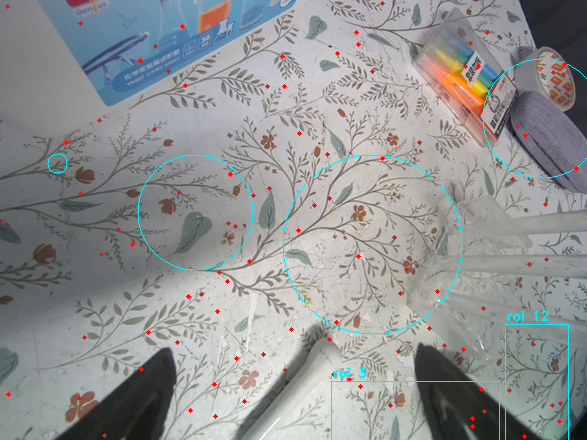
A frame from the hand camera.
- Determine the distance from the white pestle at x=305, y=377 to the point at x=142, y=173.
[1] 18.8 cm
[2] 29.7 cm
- [1]
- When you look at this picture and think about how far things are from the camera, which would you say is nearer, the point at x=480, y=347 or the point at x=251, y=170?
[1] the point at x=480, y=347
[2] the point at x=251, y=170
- [2]
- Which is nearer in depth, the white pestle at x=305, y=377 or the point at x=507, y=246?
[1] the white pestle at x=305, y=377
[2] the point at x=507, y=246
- [1]
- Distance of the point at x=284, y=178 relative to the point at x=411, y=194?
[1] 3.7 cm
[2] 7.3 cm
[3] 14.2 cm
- [3]
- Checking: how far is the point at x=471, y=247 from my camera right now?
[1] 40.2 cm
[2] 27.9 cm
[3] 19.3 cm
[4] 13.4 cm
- [2]
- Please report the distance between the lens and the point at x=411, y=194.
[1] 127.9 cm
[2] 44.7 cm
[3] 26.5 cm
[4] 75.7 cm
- [3]
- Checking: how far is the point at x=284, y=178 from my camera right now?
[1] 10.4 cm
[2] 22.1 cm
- [2]
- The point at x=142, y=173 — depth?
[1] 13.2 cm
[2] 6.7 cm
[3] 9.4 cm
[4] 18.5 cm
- [4]
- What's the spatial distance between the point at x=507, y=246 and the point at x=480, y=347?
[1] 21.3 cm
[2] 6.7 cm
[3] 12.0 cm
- [3]
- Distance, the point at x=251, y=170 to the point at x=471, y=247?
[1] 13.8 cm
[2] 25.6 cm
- [2]
